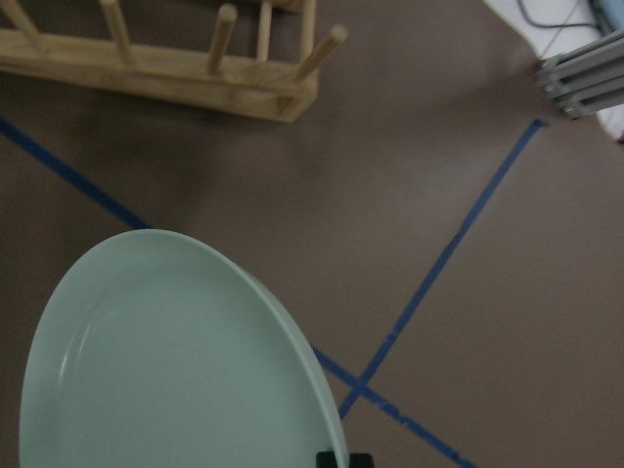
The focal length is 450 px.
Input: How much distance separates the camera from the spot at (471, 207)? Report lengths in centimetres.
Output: 48.5
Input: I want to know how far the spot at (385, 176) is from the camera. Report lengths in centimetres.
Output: 44.9
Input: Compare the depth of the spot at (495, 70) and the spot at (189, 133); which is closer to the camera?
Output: spot at (189, 133)
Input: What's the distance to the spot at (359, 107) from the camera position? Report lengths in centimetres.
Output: 44.0
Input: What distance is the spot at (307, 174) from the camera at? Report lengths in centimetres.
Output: 42.1
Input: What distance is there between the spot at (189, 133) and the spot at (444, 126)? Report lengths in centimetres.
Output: 26.0
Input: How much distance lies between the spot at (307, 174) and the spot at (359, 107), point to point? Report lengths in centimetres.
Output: 8.5
